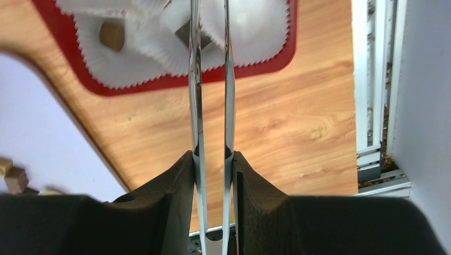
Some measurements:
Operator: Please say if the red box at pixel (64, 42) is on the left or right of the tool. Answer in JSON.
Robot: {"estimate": "left"}
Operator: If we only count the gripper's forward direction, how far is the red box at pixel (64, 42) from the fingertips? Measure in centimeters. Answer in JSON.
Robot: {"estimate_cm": 8.5}
